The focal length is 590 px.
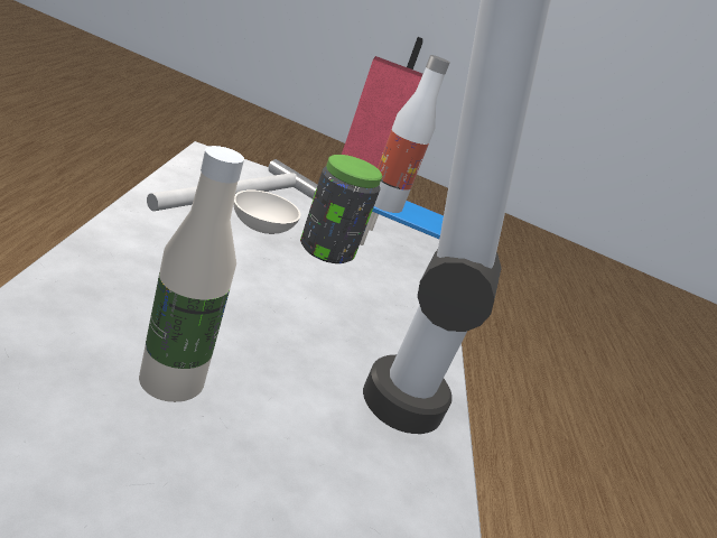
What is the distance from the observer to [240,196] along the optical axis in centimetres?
88.5

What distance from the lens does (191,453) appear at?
0.493 metres

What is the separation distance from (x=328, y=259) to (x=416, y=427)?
32.4cm

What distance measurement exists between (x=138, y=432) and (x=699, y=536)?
2.067m

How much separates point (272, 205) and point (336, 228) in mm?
145

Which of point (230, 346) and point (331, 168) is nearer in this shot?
point (230, 346)

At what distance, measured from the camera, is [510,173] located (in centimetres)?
50.2

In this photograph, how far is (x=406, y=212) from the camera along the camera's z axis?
93.4cm

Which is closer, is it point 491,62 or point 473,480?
point 491,62

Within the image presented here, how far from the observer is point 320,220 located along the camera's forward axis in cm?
82.8

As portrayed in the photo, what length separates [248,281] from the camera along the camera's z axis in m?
0.745

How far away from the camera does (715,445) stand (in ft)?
8.001

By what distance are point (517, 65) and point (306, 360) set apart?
368mm

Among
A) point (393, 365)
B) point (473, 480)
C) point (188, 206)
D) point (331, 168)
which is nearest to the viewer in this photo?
point (473, 480)

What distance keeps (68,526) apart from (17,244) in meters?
1.947

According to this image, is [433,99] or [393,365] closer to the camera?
[393,365]

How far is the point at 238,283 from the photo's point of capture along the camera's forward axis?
735 mm

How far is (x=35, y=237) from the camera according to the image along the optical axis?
7.010ft

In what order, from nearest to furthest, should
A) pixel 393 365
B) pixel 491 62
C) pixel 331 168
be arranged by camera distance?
pixel 491 62, pixel 393 365, pixel 331 168

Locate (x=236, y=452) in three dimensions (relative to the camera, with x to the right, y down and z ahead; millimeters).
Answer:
(-105, 158, 510)

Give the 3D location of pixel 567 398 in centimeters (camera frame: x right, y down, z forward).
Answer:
(84.0, 52.0, 237.7)

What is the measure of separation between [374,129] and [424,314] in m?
2.294

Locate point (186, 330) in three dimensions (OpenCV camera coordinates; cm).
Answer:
(-14.4, 5.1, 49.6)
